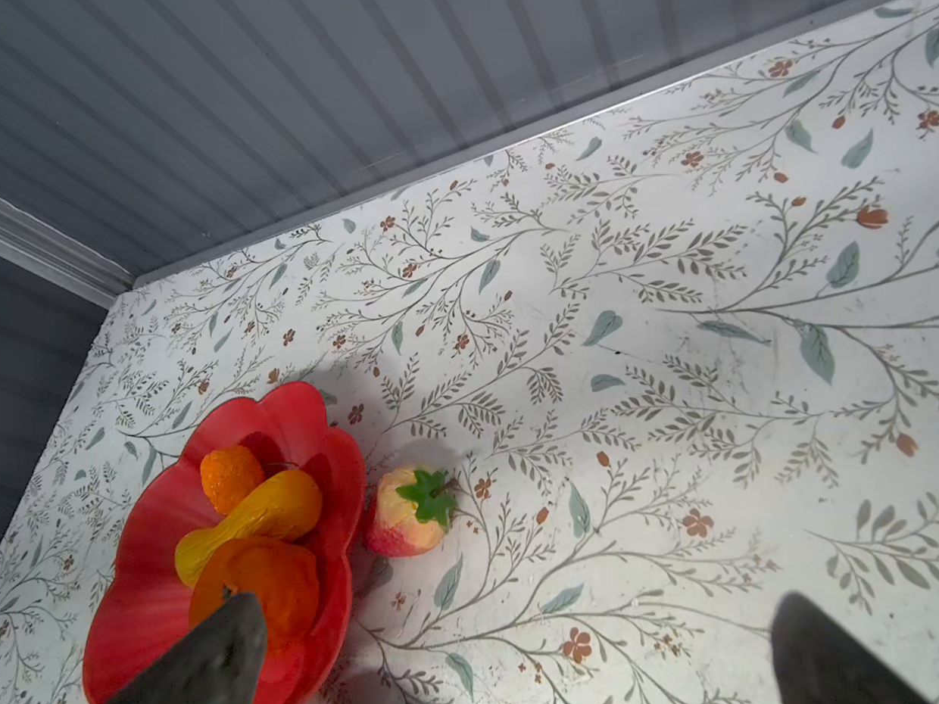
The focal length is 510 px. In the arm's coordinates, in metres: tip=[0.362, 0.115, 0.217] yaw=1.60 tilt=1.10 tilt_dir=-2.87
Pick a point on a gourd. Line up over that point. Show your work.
Gourd: at (281, 509)
Where the gripper would land: (694, 662)
Offset right in the picture ≈ -0.264 m
Offset up in the picture ≈ 0.093 m
Picture right, in the arm's axes = (cos(yaw), sin(yaw)) = (cos(1.60), sin(1.60)) = (-0.029, 1.000)
Picture up, in the arm's axes = (-sin(yaw), cos(yaw)) = (-1.000, -0.029)
Move = offset right × picture right + offset up × picture up = -0.264 × (-0.029, 1.000) + 0.093 × (-1.000, -0.029) = (-0.085, -0.267) m
New position = tip + move = (0.362, 0.115) + (-0.085, -0.267) = (0.277, -0.152) m
Length of the move = √((-0.085)² + (-0.267)²) = 0.280 m
Lined up before moving (within 0.02 m)? 0.280 ≥ 0.02, so no
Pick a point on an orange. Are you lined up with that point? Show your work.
Orange: at (230, 471)
Where the gripper would land: (694, 662)
Offset right in the picture ≈ -0.315 m
Offset up in the picture ≈ 0.122 m
Picture right, in the arm's axes = (cos(yaw), sin(yaw)) = (cos(1.60), sin(1.60)) = (-0.029, 1.000)
Picture up, in the arm's axes = (-sin(yaw), cos(yaw)) = (-1.000, -0.029)
Move = offset right × picture right + offset up × picture up = -0.315 × (-0.029, 1.000) + 0.122 × (-1.000, -0.029) = (-0.113, -0.319) m
New position = tip + move = (0.362, 0.115) + (-0.113, -0.319) = (0.249, -0.204) m
Length of the move = √((-0.113)² + (-0.319)²) = 0.338 m
Lined up (within 0.02 m)? 0.338 ≥ 0.02, so no
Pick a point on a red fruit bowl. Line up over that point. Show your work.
Red fruit bowl: at (139, 622)
Where the gripper would land: (694, 662)
Offset right in the picture ≈ -0.397 m
Offset up in the picture ≈ 0.032 m
Picture right, in the arm's axes = (cos(yaw), sin(yaw)) = (cos(1.60), sin(1.60)) = (-0.029, 1.000)
Picture up, in the arm's axes = (-sin(yaw), cos(yaw)) = (-1.000, -0.029)
Move = offset right × picture right + offset up × picture up = -0.397 × (-0.029, 1.000) + 0.032 × (-1.000, -0.029) = (-0.020, -0.398) m
New position = tip + move = (0.362, 0.115) + (-0.020, -0.398) = (0.342, -0.283) m
Length of the move = √((-0.020)² + (-0.398)²) = 0.399 m
Lined up before moving (within 0.02 m)? 0.399 ≥ 0.02, so no
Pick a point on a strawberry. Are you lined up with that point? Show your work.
Strawberry: at (412, 509)
Where the gripper would land: (694, 662)
Offset right in the picture ≈ -0.145 m
Offset up in the picture ≈ 0.076 m
Picture right, in the arm's axes = (cos(yaw), sin(yaw)) = (cos(1.60), sin(1.60)) = (-0.029, 1.000)
Picture up, in the arm's axes = (-sin(yaw), cos(yaw)) = (-1.000, -0.029)
Move = offset right × picture right + offset up × picture up = -0.145 × (-0.029, 1.000) + 0.076 × (-1.000, -0.029) = (-0.072, -0.147) m
New position = tip + move = (0.362, 0.115) + (-0.072, -0.147) = (0.290, -0.032) m
Length of the move = √((-0.072)² + (-0.147)²) = 0.164 m
Lined up (within 0.02 m)? 0.164 ≥ 0.02, so no
